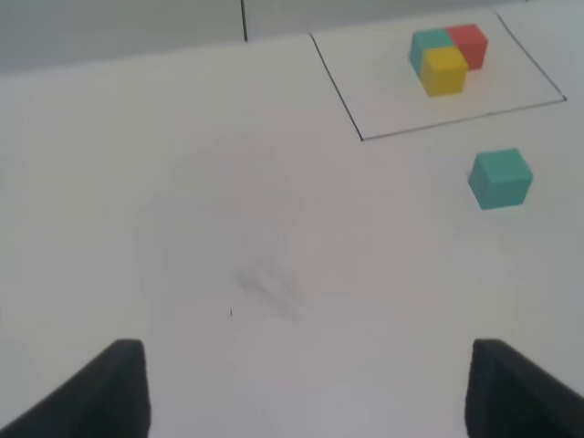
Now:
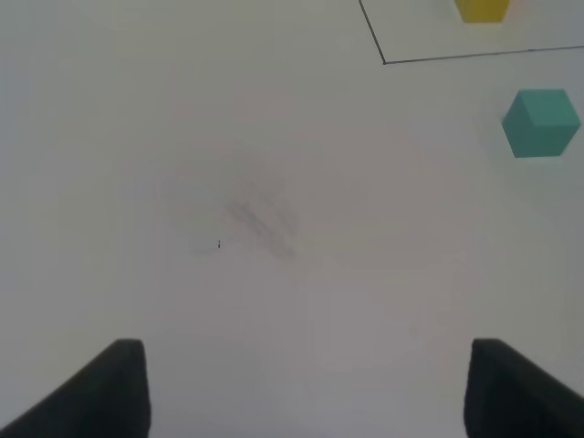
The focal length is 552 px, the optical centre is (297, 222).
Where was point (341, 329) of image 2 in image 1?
[341, 376]
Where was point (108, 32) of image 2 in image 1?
[123, 138]
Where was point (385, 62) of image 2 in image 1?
[362, 139]
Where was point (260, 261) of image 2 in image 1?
[267, 323]
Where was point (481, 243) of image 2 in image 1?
[457, 289]
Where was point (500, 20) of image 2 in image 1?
[460, 91]
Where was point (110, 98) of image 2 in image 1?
[130, 194]
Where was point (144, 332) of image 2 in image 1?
[173, 394]
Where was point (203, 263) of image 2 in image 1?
[218, 329]
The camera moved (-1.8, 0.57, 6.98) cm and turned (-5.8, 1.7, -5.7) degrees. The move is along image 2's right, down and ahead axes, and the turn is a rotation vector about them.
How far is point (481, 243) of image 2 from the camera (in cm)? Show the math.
Same point in image 1: (457, 289)
Lens distortion: small
Corrected for the turn = (457, 289) rotated by (5.8, -1.7, 5.7) degrees = (434, 247)
Shift in x = 434 - 481 = -47 px
Pixels from centre = 434 - 297 = 137 px
Depth = (focal length × move right - pixels from centre × move ahead) / shift = (552 × (-1.8) - 137 × 6.98) / (-47) = (-993.6 - 956.26) / (-47) = -1949.86 / (-47) = 41.5 cm
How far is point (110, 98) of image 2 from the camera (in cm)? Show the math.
Same point in image 1: (130, 194)
Lens distortion: small
Corrected for the turn = (130, 194) rotated by (5.8, -1.7, 5.7) degrees = (116, 119)
Shift in y = 119 - 98 = 21 px
Pixels from centre = 119 - 222 = -103 px
Depth = (focal length × move down - pixels from centre × move ahead) / shift = (552 × 0.57 - (-103) × 6.98) / 21 = (314.64 - (-718.94)) / 21 = 1033.58 / 21 = 49.2 cm
